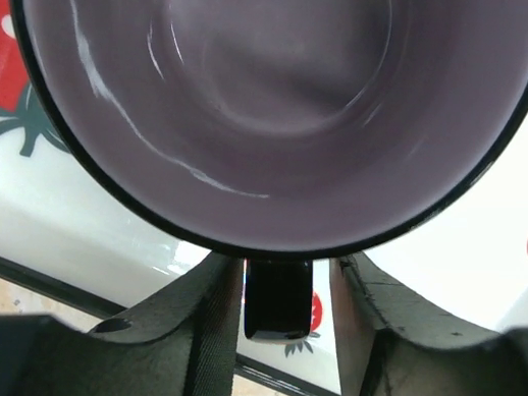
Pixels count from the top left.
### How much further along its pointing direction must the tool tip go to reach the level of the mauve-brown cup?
approximately 2.6cm

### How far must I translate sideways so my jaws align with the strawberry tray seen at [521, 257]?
right by 9.9cm

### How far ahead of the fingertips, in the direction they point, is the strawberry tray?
approximately 1.5cm

